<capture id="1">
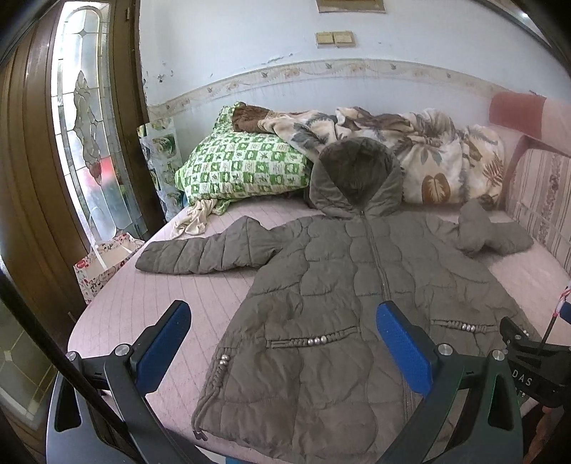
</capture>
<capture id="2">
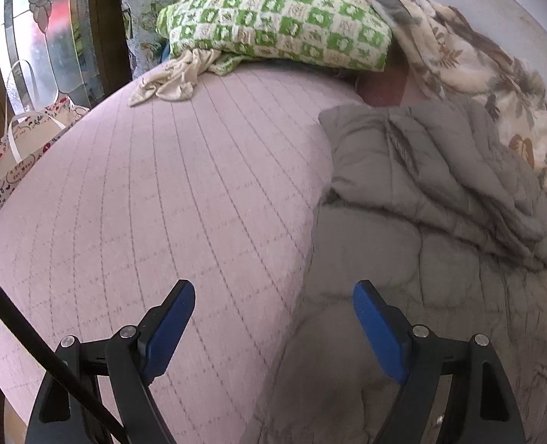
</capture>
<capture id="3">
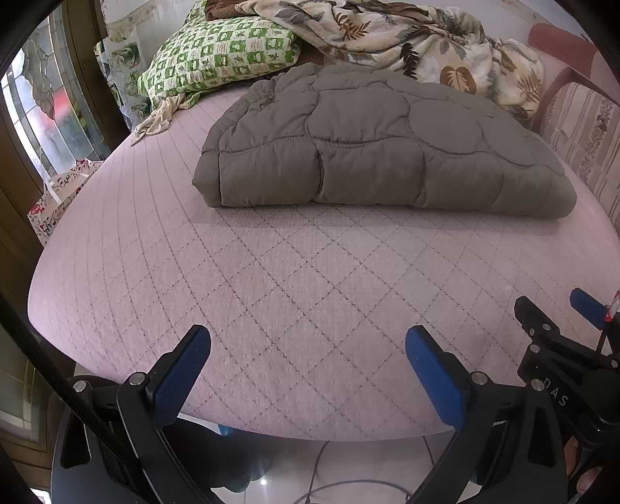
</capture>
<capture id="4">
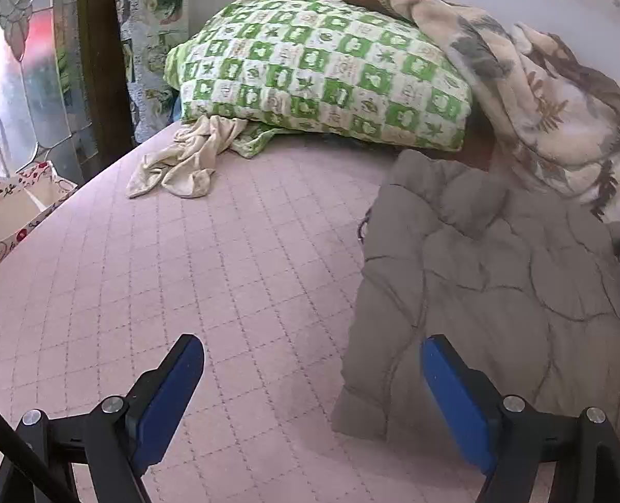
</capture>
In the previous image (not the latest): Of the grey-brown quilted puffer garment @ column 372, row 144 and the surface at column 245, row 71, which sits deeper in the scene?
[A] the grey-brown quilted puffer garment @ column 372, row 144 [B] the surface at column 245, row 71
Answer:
[B] the surface at column 245, row 71
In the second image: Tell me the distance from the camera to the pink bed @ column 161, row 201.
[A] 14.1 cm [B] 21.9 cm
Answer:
[B] 21.9 cm
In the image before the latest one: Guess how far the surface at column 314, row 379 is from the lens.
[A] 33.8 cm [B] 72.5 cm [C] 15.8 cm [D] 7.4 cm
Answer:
[C] 15.8 cm
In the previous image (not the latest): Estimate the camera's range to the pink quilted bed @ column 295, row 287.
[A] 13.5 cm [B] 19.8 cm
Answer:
[B] 19.8 cm
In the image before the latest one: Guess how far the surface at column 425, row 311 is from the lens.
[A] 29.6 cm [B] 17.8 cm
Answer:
[B] 17.8 cm
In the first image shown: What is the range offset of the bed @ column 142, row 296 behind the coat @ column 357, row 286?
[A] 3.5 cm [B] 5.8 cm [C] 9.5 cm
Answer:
[B] 5.8 cm
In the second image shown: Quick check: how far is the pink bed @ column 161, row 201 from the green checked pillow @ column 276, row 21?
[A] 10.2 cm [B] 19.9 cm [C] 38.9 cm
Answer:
[C] 38.9 cm
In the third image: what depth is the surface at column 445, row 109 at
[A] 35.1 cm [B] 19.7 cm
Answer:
[B] 19.7 cm
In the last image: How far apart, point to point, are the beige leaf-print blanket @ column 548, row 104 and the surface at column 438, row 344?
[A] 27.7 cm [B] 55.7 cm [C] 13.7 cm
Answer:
[B] 55.7 cm
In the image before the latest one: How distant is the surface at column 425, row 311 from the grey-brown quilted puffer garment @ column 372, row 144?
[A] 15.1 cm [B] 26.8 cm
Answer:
[A] 15.1 cm
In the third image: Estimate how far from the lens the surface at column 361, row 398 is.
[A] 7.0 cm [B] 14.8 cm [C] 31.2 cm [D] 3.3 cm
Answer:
[B] 14.8 cm
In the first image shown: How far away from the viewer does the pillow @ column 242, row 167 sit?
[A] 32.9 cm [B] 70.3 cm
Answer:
[B] 70.3 cm
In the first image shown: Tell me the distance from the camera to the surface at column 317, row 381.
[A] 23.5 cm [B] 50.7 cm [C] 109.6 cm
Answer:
[A] 23.5 cm
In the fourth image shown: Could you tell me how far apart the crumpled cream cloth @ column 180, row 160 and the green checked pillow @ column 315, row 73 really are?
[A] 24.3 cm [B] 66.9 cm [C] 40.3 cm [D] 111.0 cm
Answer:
[A] 24.3 cm
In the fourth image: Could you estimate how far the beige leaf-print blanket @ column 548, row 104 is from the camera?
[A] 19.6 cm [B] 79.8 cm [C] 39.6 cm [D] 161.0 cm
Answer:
[C] 39.6 cm
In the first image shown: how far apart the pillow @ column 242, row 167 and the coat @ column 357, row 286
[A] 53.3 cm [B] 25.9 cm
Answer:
[A] 53.3 cm
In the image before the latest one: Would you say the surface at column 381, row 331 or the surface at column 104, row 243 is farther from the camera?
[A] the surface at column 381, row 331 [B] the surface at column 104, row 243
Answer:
[B] the surface at column 104, row 243
